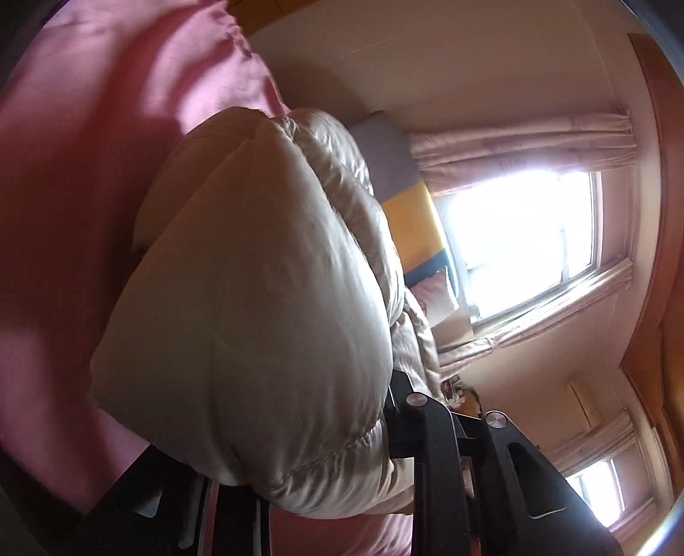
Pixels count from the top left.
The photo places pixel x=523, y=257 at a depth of 1.6 metres.
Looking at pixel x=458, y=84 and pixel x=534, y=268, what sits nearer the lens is pixel x=458, y=84.
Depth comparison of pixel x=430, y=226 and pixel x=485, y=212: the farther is pixel x=485, y=212.
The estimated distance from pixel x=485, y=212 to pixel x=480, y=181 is 0.4 metres.
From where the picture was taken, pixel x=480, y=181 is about 1.2 metres away.
